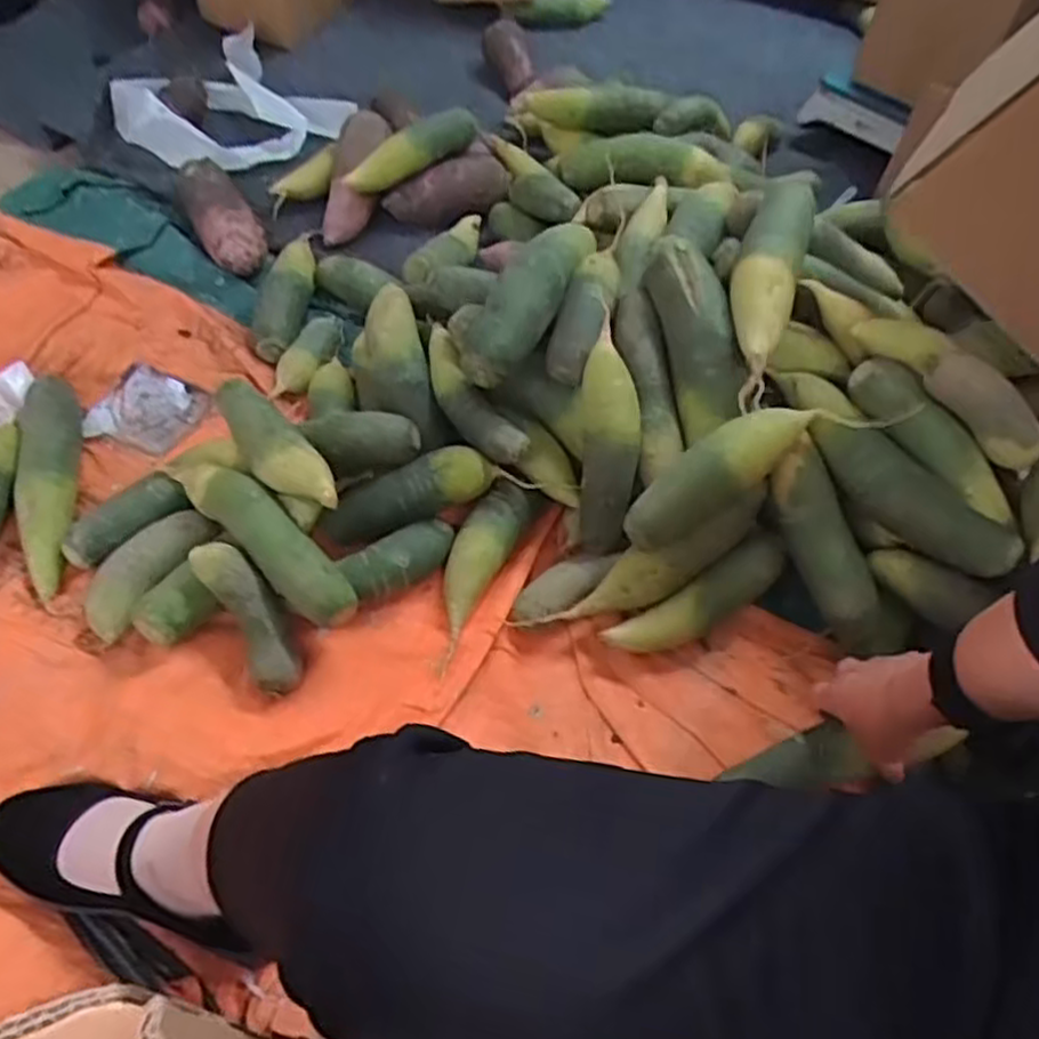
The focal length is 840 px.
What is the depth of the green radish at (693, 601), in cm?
78.7
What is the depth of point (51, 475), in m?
0.82
